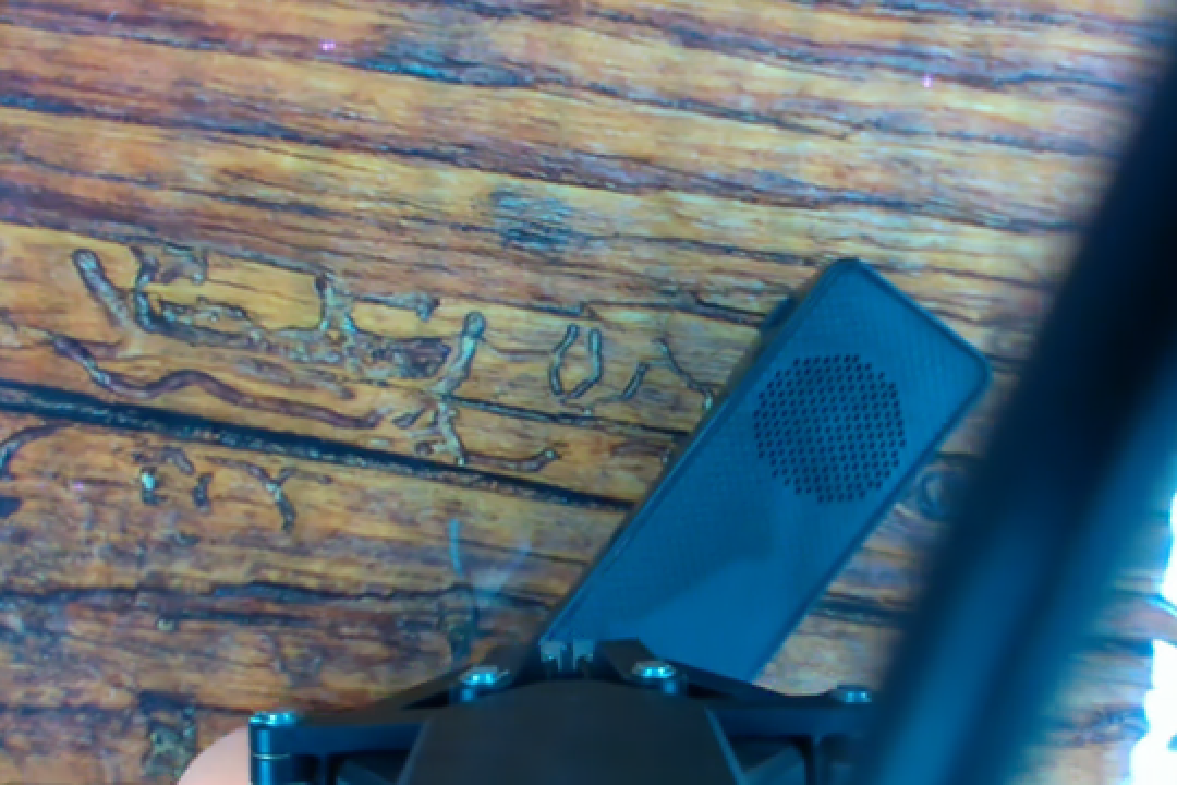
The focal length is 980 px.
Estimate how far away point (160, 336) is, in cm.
32.8
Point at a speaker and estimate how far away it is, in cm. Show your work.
Pixel: (859, 380)
Edge pixels: (691, 440), (844, 562)
Apparent span = sqrt((844 - 691)^2 + (562 - 440)^2) = 196 px
Physical span ≈ 5.8 cm
Depth = focal length * physical span / apparent span = 980 * 5.8 / 196 = 29.0 cm
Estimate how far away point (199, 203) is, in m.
0.324
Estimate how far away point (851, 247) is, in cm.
33.9
